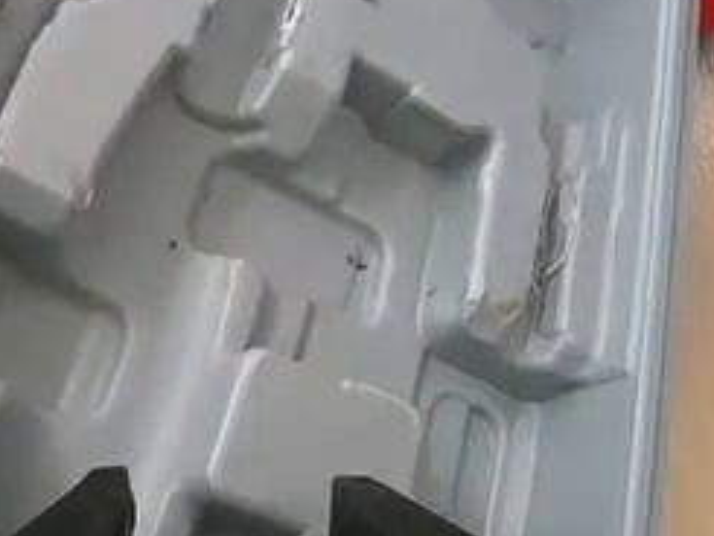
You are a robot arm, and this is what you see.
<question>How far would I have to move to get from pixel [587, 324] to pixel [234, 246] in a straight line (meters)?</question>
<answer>approximately 0.055 meters</answer>
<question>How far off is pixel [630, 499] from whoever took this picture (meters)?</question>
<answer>approximately 0.139 meters</answer>
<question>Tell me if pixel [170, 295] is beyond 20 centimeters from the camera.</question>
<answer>no</answer>
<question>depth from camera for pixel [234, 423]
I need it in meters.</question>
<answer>approximately 0.118 meters</answer>
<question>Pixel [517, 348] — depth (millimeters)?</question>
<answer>approximately 149 millimeters</answer>
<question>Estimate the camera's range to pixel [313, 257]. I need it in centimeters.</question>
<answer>approximately 14.2 centimeters</answer>
